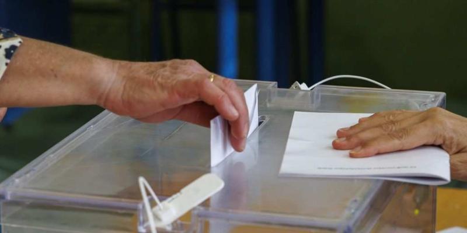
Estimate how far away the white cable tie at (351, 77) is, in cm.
168.9
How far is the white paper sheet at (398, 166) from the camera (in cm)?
147.8
